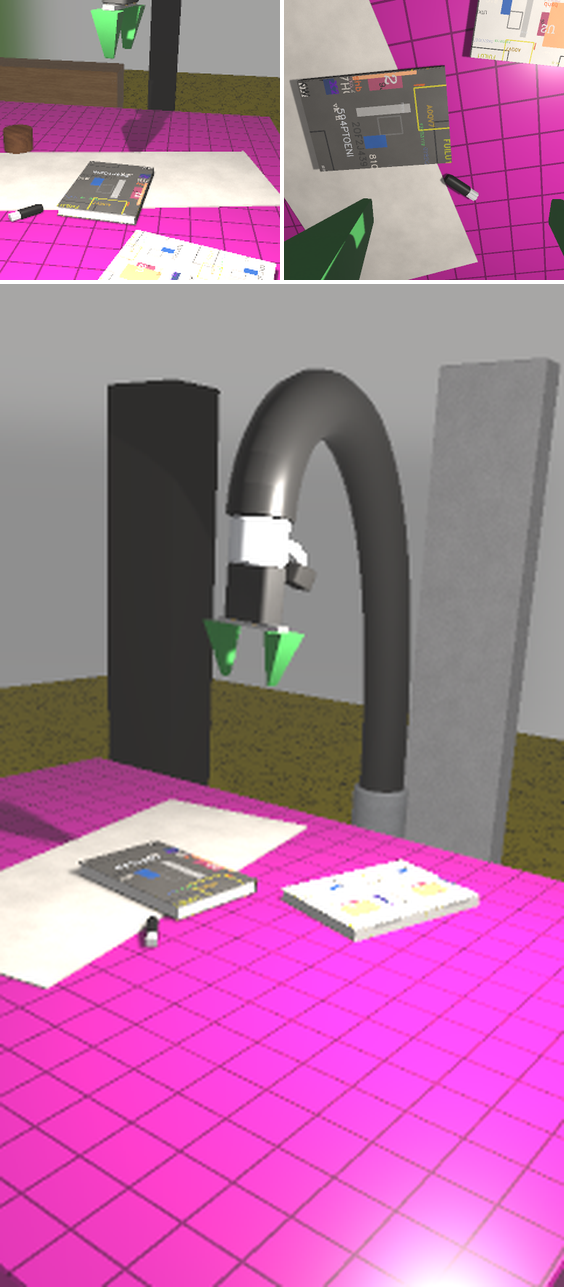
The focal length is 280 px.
Operator: nearer the camera? the surface at (362,14) or the plug located at (460,186)
Robot: surface at (362,14)
Operator: Please tell me the depth of the surface at (379,70) as seen from the camera. (in cm) Digits only.
Robot: 35
Operator: What depth would a depth sensor at the camera report for the book located at (378,118) in cm? Digits only.
Robot: 35
